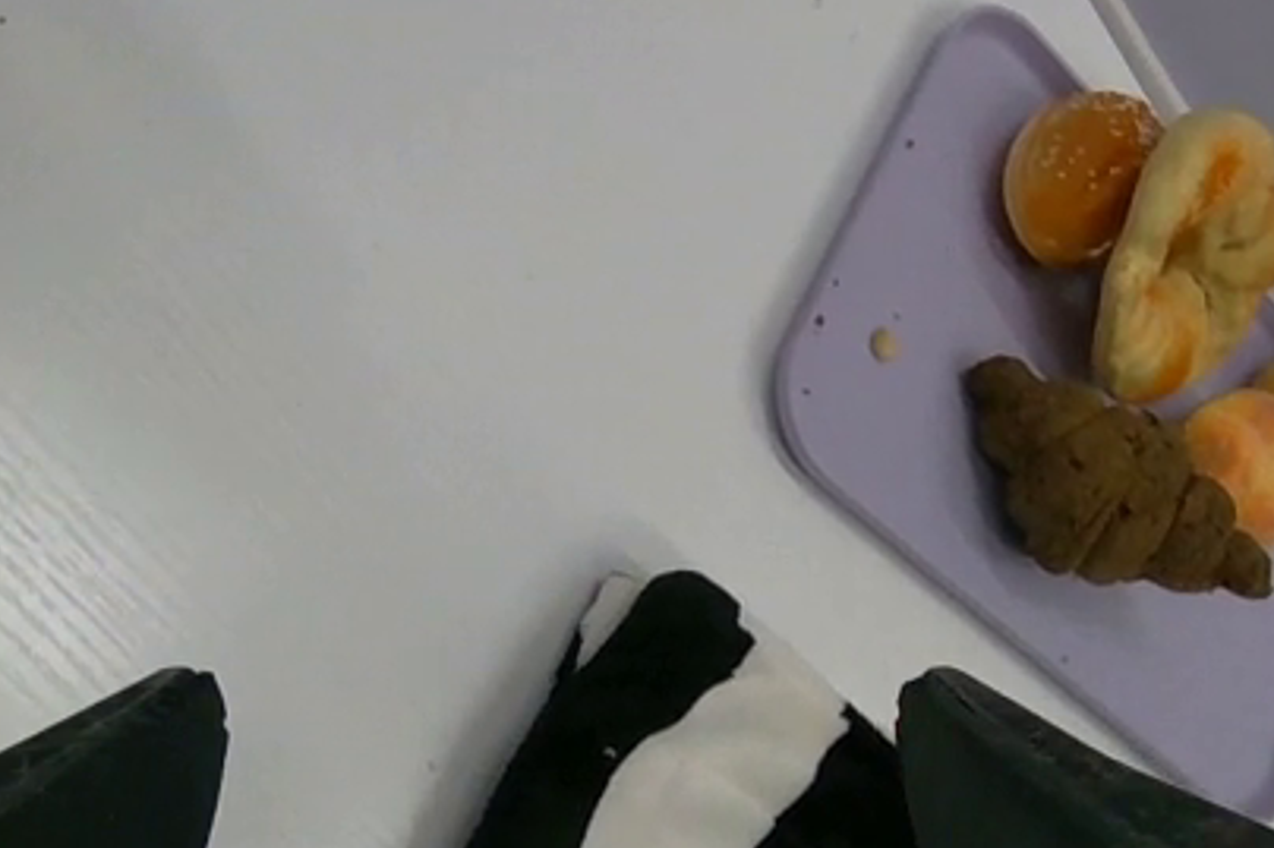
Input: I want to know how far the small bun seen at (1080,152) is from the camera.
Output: Approximately 44.8 centimetres.
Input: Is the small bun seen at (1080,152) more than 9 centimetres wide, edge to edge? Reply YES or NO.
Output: NO.
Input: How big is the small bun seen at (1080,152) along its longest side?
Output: close to 6.6 centimetres
